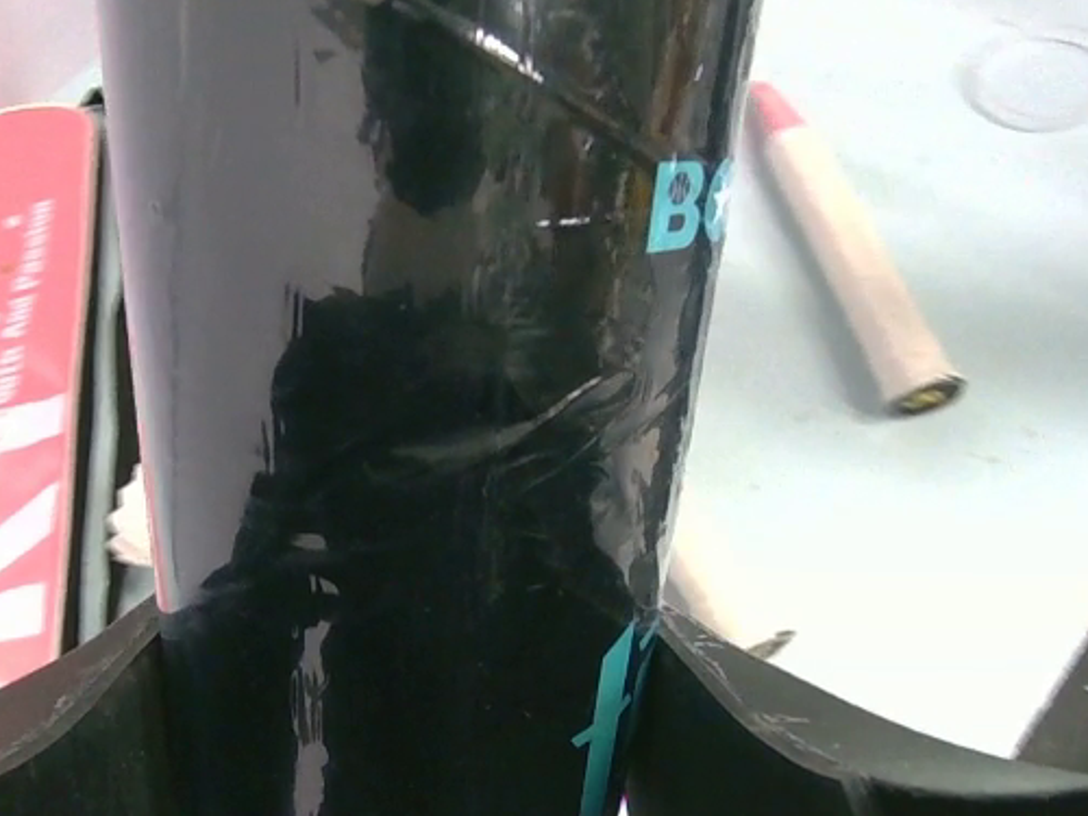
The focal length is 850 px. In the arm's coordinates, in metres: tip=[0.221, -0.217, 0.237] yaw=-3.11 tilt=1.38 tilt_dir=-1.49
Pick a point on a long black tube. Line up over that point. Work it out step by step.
Long black tube: at (416, 412)
Spot straight below the gripper: (412, 605)
Gap right in the image: about 0.017 m
Gap up in the image: about -0.007 m, ignoring height (the point only appears above the landing spot because of the viewpoint)
Image right, in the arm's axes = (cos(yaw), sin(yaw)) = (cos(-3.11), sin(-3.11)) = (-1.000, -0.032)
Image up, in the arm's axes = (-sin(yaw), cos(yaw)) = (0.032, -1.000)
Move = gap right * image right + gap up * image up = 0.017 * (-1.000, -0.032) + (-0.007) * (0.032, -1.000) = (-0.017, 0.006) m
New position = tip + move = (0.221, -0.217) + (-0.017, 0.006) = (0.204, -0.211) m
Distance to move = sqrt((-0.017)^2 + 0.006^2) = 0.018 m
Lined up before the move (within 0.02 m)? 0.018 < 0.02, so yes
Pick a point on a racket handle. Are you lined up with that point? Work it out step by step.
Racket handle: at (851, 260)
Spot straight below the gripper: (412, 605)
Gap right in the image: about 0.157 m
Gap up in the image: about 0.225 m
Image right, in the arm's axes = (cos(yaw), sin(yaw)) = (cos(-3.11), sin(-3.11)) = (-1.000, -0.032)
Image up, in the arm's axes = (-sin(yaw), cos(yaw)) = (0.032, -1.000)
Move = gap right * image right + gap up * image up = 0.157 * (-1.000, -0.032) + 0.225 * (0.032, -1.000) = (-0.150, -0.230) m
New position = tip + move = (0.221, -0.217) + (-0.150, -0.230) = (0.071, -0.447) m
Distance to move = sqrt((-0.150)^2 + (-0.230)^2) = 0.275 m
Lined up (within 0.02 m)? 0.275 >= 0.02, so no
